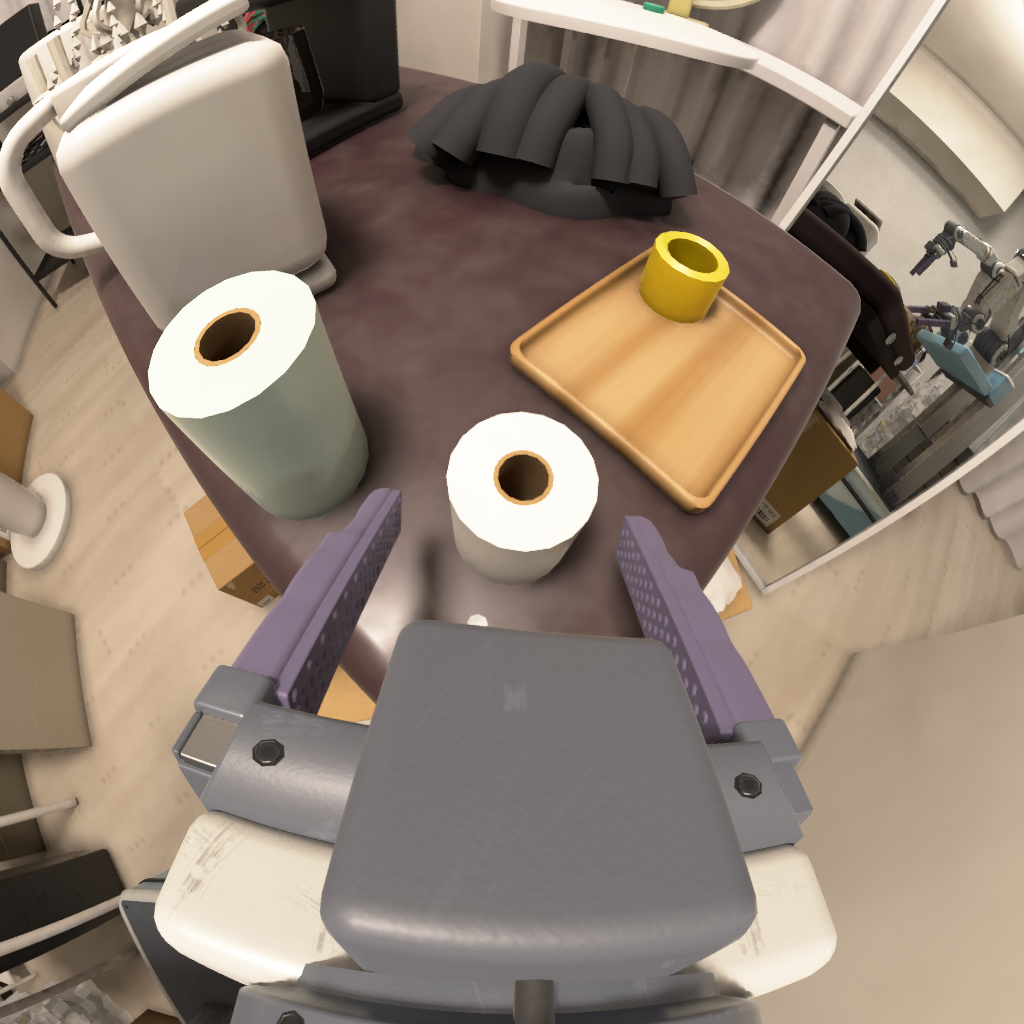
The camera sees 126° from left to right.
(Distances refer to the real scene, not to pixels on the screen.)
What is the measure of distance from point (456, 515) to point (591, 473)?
0.172 ft

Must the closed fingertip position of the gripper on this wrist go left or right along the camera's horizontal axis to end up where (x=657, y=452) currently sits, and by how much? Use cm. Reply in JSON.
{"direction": "right", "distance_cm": 7.9}

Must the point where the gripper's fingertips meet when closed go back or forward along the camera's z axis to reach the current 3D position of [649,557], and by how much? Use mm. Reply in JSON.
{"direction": "back", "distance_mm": 31}

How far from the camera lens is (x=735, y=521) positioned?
242 millimetres

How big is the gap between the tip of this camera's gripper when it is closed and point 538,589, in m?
0.06

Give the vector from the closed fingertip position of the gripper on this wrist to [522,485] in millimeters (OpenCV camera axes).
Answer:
(5, -15, 30)

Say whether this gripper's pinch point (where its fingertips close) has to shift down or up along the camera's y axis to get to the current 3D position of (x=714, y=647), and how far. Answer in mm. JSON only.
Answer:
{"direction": "down", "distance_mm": 28}

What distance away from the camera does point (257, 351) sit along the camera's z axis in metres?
0.13

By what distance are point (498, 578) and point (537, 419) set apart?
73 millimetres

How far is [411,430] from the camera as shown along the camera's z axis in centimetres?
24.0

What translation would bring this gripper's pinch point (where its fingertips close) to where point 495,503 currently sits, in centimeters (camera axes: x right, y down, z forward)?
(-0.6, -0.7, -0.4)

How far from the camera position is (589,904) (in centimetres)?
2.3

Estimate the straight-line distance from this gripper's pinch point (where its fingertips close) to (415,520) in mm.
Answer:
71

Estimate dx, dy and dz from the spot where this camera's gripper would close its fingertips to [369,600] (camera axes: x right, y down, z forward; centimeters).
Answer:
(-6.6, 3.7, 3.9)

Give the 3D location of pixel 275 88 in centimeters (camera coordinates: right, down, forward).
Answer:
(-11.1, -19.9, 13.2)

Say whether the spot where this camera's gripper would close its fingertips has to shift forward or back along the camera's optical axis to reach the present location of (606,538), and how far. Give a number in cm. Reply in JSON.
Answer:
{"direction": "forward", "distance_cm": 5.8}

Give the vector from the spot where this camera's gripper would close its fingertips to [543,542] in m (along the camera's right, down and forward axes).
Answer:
(0.011, 0.006, -0.008)

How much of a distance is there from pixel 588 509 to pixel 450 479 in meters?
0.05

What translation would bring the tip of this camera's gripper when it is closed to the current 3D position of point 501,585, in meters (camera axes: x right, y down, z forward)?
(-0.005, 0.030, 0.046)

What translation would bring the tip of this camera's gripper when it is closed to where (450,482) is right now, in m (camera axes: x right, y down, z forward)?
(-0.022, -0.015, -0.003)
